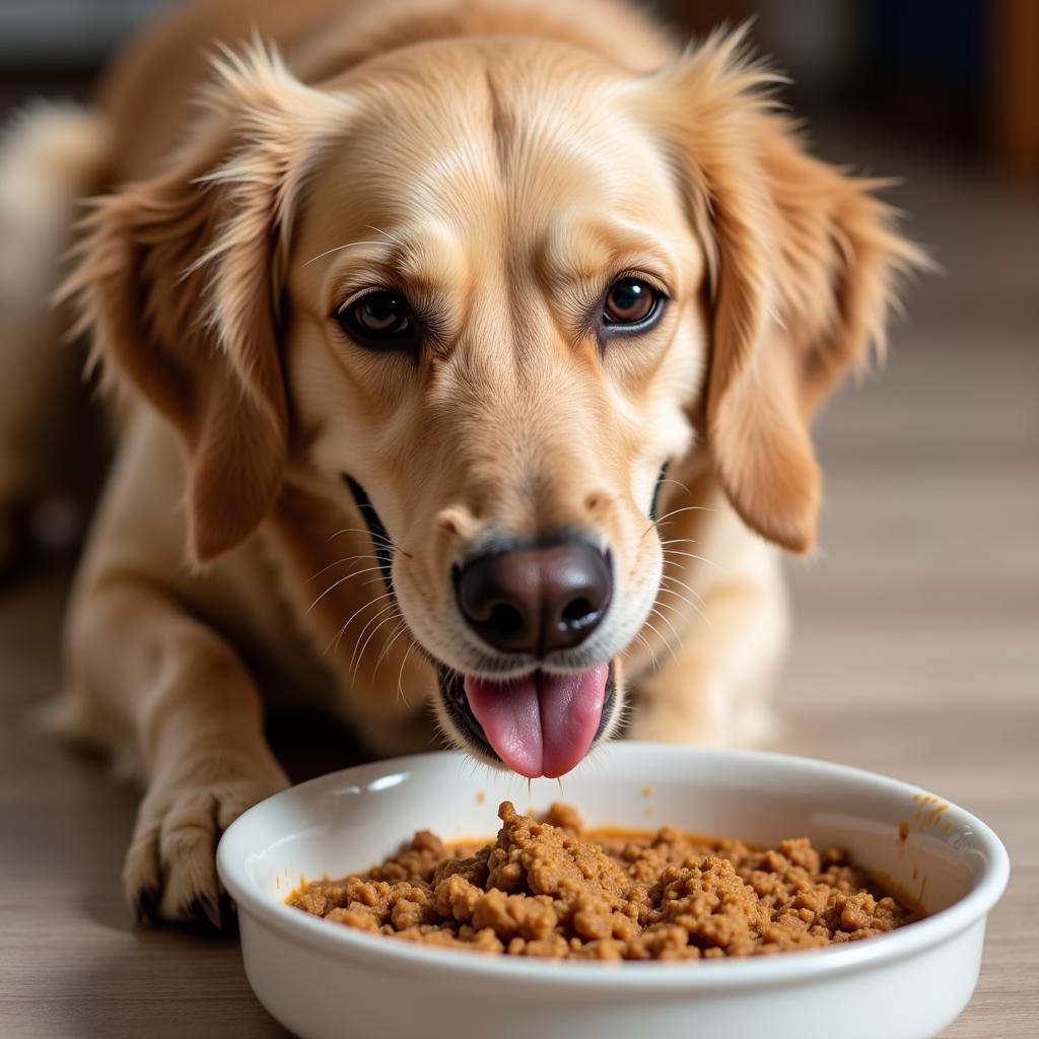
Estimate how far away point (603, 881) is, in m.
0.504
